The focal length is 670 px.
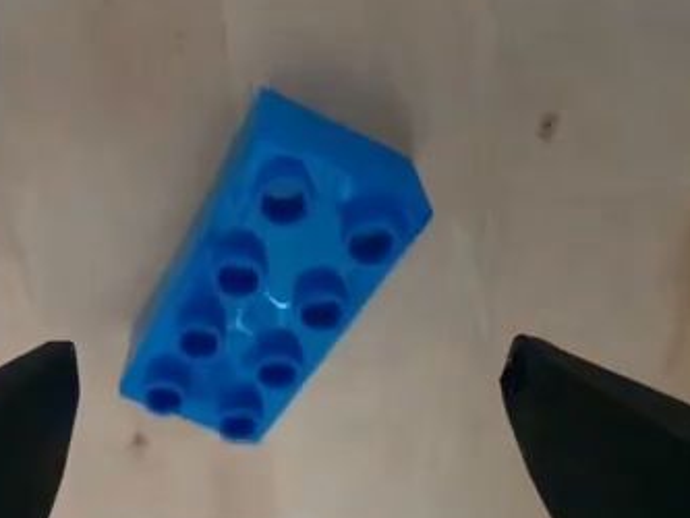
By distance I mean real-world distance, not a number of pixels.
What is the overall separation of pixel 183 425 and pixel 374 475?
49 millimetres

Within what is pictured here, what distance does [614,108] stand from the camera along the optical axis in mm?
120

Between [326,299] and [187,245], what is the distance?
0.027 meters

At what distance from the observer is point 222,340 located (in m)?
0.114

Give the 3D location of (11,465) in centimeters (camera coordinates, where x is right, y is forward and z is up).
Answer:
(-4.0, 7.5, -2.5)

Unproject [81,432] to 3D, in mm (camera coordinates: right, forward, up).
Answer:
(-62, 152, -41)

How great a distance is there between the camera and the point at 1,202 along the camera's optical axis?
117 millimetres

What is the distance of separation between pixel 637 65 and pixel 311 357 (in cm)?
7.2

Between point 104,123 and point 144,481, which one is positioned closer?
point 104,123

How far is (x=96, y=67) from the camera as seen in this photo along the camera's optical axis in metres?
0.105

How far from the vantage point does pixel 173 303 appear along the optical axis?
0.111m

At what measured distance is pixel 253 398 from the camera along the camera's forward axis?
124 millimetres

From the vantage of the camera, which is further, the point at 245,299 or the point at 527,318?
the point at 527,318

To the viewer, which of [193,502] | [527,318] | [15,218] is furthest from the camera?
[193,502]

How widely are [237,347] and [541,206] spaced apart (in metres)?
0.061

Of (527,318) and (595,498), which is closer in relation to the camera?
(595,498)

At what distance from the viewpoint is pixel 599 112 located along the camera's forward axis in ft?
0.394

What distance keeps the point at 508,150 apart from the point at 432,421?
0.068m

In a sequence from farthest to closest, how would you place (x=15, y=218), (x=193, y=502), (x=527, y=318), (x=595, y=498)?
(x=193, y=502), (x=527, y=318), (x=15, y=218), (x=595, y=498)

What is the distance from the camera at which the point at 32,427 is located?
0.080 m

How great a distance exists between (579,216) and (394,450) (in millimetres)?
70

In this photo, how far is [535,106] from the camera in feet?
0.388

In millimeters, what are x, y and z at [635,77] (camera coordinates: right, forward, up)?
(47, 117, 30)
